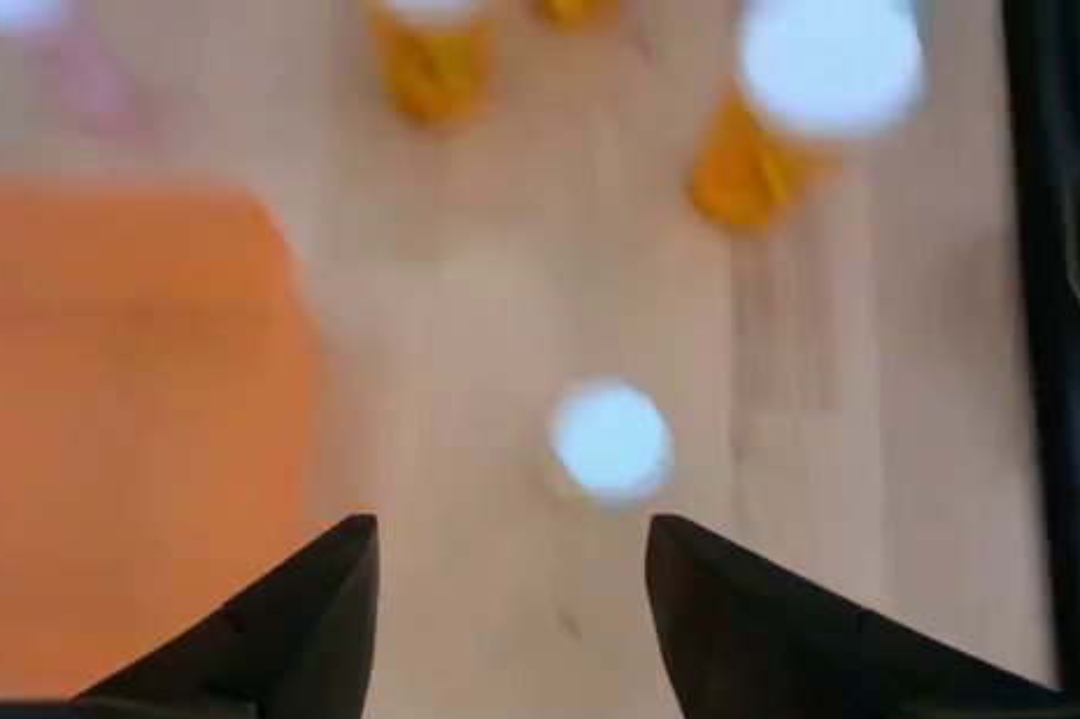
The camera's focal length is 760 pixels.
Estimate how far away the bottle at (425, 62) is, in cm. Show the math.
Real size ≈ 3.7 cm
Endpoints: (380, 62), (492, 62)
Size in pixels = 492 - 380 = 112 px
Distance from the camera = focal length × real size / size in pixels = 760 × 3.7 / 112 = 25.1 cm
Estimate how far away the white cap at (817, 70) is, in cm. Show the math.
Real size ≈ 4.6 cm
Endpoints: (739, 70), (922, 70)
Size in pixels = 922 - 739 = 183 px
Distance from the camera = focal length × real size / size in pixels = 760 × 4.6 / 183 = 19.1 cm
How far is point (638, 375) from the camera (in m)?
0.247
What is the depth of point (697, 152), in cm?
25.8
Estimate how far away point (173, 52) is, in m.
0.277
